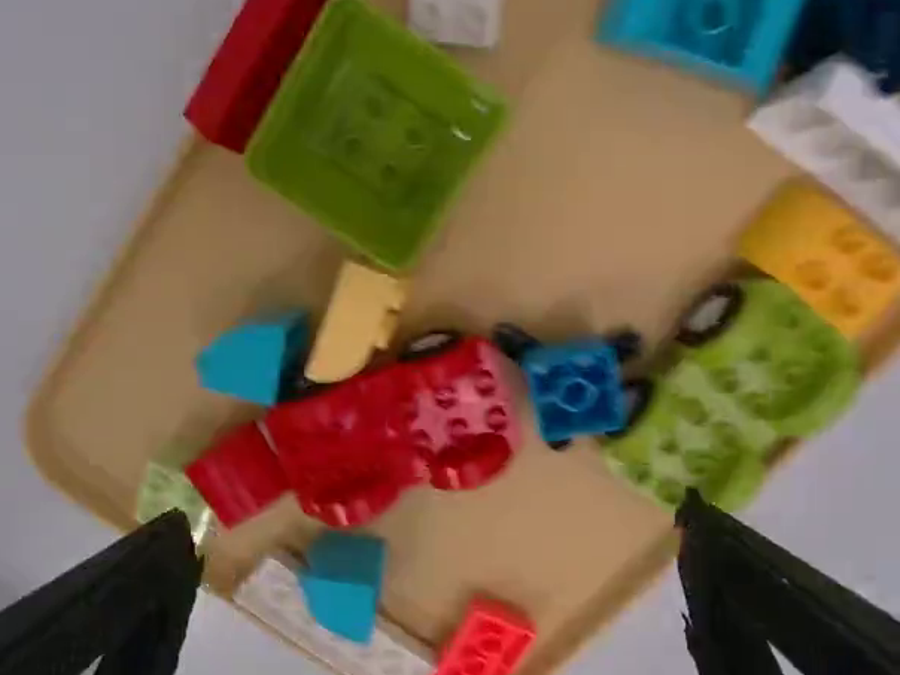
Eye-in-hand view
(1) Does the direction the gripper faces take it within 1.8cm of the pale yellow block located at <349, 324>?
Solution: No
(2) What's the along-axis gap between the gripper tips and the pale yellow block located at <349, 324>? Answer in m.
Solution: ~0.124m
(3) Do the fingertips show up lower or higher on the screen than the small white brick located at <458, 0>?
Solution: Lower
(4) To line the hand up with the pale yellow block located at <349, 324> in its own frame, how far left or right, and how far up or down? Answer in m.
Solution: 0.032m left, 0.021m down
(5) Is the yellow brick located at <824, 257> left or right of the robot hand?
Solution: Right
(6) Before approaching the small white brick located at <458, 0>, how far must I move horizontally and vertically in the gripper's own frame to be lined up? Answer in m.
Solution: 0.007m right, 0.087m up
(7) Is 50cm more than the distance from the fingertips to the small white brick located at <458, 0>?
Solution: Yes
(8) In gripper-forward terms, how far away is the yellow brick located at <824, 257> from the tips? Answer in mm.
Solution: ~129mm
